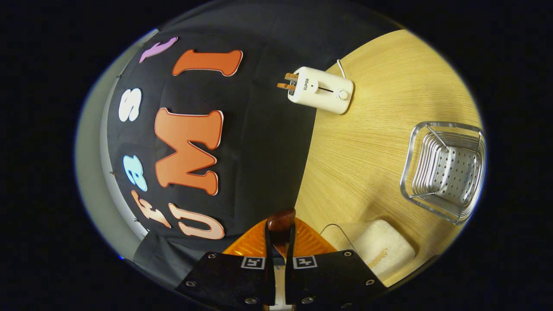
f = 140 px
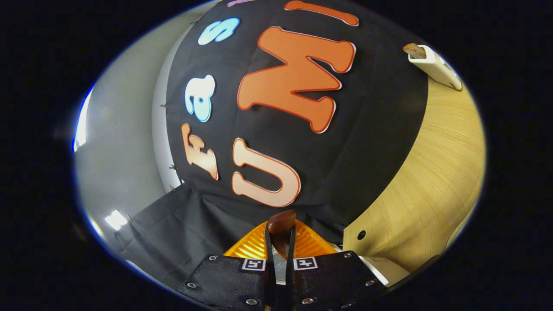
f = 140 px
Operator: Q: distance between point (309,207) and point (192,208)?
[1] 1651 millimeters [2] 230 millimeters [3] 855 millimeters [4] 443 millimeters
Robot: 3
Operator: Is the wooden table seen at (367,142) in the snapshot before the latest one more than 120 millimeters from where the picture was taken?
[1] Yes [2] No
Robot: 1
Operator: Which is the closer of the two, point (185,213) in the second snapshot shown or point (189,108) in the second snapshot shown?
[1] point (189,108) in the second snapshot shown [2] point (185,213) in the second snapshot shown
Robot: 1
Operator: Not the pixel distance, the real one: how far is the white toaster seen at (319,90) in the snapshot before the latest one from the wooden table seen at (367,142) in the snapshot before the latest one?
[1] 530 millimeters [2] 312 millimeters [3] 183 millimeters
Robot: 3
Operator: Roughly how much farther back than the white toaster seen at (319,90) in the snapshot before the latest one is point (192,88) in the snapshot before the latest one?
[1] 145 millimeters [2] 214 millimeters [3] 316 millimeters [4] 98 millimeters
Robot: 4
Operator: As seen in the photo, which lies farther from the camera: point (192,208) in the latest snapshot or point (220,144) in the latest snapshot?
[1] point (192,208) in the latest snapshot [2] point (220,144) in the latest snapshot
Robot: 1
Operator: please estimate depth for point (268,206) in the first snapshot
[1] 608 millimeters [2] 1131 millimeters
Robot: 1
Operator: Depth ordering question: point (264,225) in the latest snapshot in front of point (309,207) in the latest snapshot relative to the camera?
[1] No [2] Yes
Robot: 2
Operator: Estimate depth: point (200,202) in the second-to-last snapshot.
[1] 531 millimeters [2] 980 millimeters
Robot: 1
